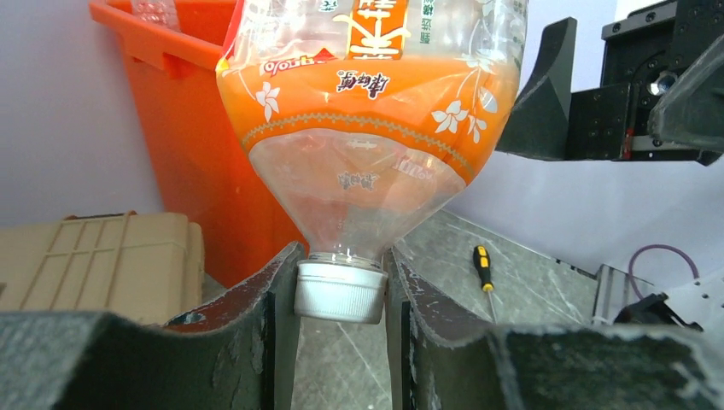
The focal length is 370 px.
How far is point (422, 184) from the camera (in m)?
0.115
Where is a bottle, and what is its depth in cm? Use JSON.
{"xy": [368, 84], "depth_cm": 10.8}
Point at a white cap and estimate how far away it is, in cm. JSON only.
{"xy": [340, 290], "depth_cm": 11.2}
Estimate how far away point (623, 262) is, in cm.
73.4
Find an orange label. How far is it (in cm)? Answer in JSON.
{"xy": [376, 20], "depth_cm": 10.9}
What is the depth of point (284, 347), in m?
0.105
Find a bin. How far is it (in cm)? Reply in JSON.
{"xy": [212, 188], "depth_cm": 47.7}
